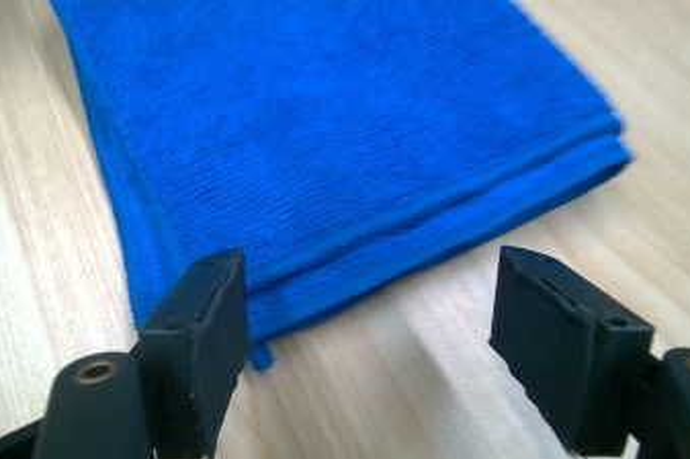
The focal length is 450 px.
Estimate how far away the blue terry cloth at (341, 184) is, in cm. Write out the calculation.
Actual size ~ 15.2 cm
Edges: (107, 184), (594, 184)
Size in pixels = 594 - 107 = 487 px
Distance from the camera = focal length * actual size / size in pixels = 450 * 15.2 / 487 = 14.0 cm
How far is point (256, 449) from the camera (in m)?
0.110
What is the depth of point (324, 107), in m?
0.145
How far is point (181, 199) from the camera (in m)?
0.128
